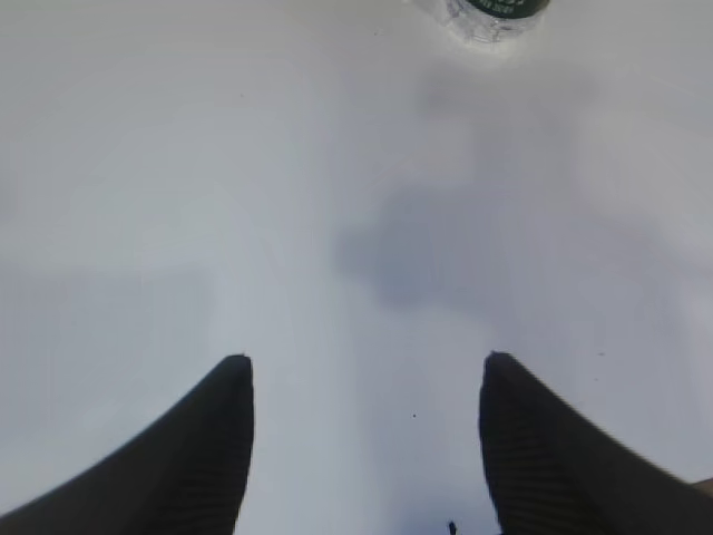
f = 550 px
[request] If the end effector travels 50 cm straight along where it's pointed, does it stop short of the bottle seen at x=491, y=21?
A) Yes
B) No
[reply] B
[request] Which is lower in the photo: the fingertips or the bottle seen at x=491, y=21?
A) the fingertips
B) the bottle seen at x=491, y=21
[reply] A
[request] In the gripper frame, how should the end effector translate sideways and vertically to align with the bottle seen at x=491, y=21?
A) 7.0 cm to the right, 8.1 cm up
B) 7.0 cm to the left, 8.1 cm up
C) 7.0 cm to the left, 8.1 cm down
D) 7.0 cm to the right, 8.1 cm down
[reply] A
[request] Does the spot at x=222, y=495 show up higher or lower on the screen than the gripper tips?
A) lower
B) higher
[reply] A
